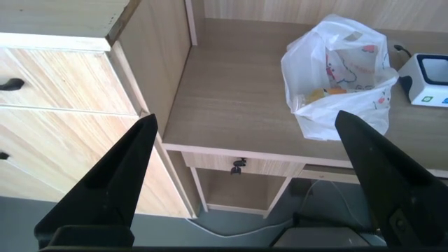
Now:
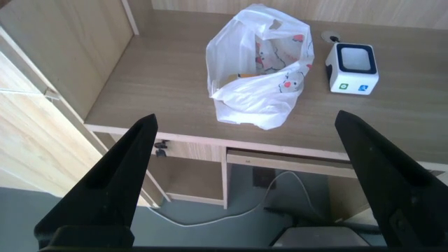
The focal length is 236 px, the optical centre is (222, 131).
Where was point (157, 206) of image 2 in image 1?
[195, 217]
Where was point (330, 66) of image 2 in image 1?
[406, 77]
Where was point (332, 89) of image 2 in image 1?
[413, 102]
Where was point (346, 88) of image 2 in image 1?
[430, 101]
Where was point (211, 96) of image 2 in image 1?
[293, 111]
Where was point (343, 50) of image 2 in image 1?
[424, 60]
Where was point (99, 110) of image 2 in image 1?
[174, 127]
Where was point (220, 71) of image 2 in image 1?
[296, 84]
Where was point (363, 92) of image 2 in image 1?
[446, 104]
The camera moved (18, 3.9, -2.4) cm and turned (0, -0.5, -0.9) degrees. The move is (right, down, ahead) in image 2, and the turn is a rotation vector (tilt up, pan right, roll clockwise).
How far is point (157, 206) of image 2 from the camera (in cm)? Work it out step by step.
Same point in image 1: (195, 217)
Lens distortion: small
With the camera's turn undone = (195, 217) rotated by (0, 0.5, 0.9) degrees = (196, 216)
Disparity in x = 196 − 157 = 39 px
Pixels from centre = 196 − 222 = -26 px
Depth = (focal length × move right − pixels from centre × move ahead) ÷ disparity = (236 × 18 − (-26) × (-2.4)) ÷ 39 = (4248 − 62.4) ÷ 39 = 4185.6 ÷ 39 = 107.3 cm
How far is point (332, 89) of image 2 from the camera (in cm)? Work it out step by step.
Same point in image 1: (413, 102)
Lens distortion: small
With the camera's turn undone = (413, 102) rotated by (0, 0.5, 0.9) degrees = (417, 105)
Disparity in x = 417 − 332 = 85 px
Pixels from centre = 417 − 222 = 195 px
Depth = (focal length × move right − pixels from centre × move ahead) ÷ disparity = (236 × 18 − 195 × (-2.4)) ÷ 85 = (4248 − (-468)) ÷ 85 = 4716 ÷ 85 = 55.5 cm
